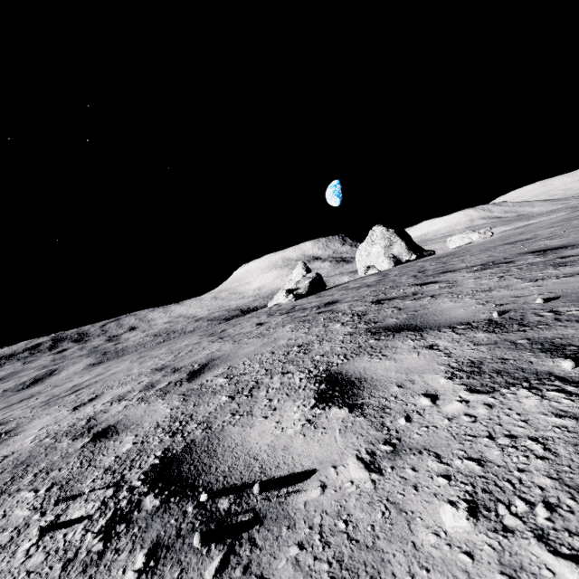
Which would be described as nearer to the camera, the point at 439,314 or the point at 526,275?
the point at 439,314

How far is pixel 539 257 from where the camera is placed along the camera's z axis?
14.3 feet

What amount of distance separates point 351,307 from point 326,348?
8.25ft

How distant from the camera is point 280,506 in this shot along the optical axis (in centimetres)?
107

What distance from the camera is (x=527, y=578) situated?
0.64 metres

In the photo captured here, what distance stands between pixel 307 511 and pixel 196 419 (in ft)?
4.46

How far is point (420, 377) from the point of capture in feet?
5.52

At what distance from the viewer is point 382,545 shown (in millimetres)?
812

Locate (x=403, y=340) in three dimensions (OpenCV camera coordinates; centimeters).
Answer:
(94, 42, 238)

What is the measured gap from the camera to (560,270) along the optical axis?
125 inches

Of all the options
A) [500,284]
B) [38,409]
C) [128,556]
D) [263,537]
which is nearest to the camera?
[263,537]

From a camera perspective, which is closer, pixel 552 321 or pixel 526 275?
pixel 552 321

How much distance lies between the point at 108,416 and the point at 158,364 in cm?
316

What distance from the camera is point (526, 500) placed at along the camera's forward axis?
806 millimetres

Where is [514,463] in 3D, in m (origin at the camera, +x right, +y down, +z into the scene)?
(0.72, 0.56, 0.93)

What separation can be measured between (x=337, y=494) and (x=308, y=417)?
610 millimetres

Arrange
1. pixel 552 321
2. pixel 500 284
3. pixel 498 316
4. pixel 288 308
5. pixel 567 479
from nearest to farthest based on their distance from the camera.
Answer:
1. pixel 567 479
2. pixel 552 321
3. pixel 498 316
4. pixel 500 284
5. pixel 288 308

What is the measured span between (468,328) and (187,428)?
7.12 ft

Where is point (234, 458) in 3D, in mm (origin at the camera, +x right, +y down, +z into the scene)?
(-280, 863, 1481)

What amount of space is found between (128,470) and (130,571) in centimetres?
80

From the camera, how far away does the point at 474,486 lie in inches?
35.4

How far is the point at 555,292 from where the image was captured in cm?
240

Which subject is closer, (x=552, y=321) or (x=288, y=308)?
(x=552, y=321)
